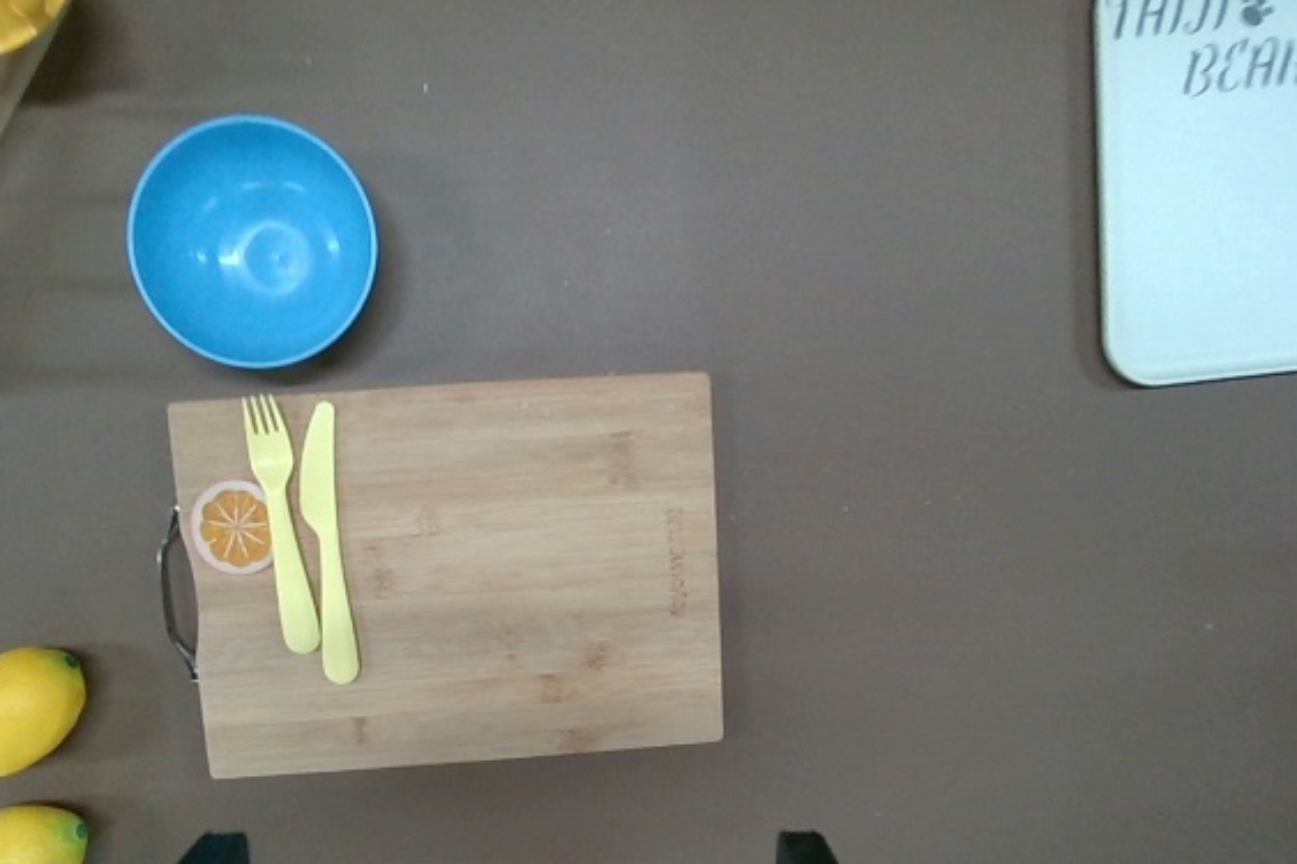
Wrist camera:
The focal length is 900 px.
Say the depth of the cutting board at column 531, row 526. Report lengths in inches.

21.8

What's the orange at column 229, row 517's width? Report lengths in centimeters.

4.7

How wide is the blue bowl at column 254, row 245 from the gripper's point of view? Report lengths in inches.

5.3

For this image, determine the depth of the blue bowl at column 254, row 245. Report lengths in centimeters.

52.5

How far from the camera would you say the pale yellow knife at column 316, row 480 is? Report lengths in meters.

0.539

